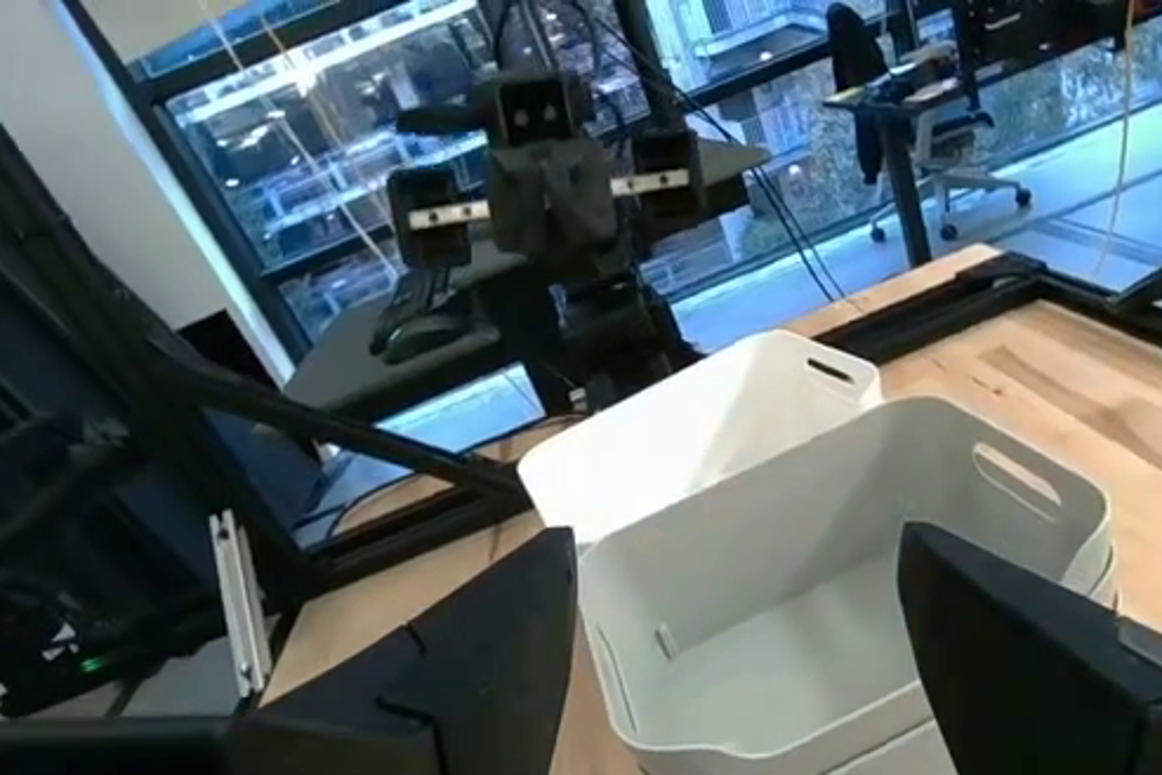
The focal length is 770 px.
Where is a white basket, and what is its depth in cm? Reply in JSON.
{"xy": [778, 387], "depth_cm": 49.8}
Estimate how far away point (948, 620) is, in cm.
9.1
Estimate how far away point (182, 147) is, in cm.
314.1
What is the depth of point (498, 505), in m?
0.681
